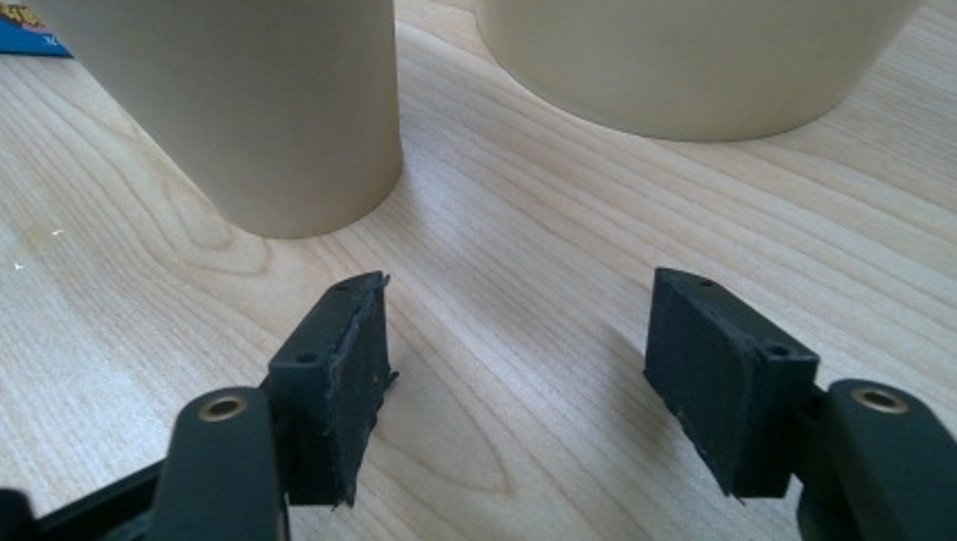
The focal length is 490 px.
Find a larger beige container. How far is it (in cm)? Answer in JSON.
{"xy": [691, 71], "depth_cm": 12.5}
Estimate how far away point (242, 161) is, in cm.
9.9
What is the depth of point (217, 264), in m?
0.121
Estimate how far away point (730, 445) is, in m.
0.065
